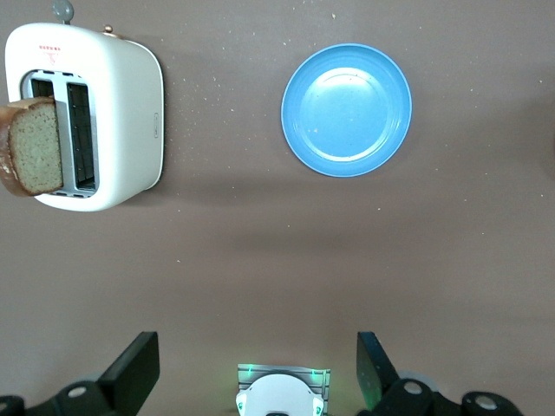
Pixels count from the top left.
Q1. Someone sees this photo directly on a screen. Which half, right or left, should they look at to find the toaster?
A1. left

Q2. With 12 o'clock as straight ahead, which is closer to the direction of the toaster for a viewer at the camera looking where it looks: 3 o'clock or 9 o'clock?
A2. 9 o'clock

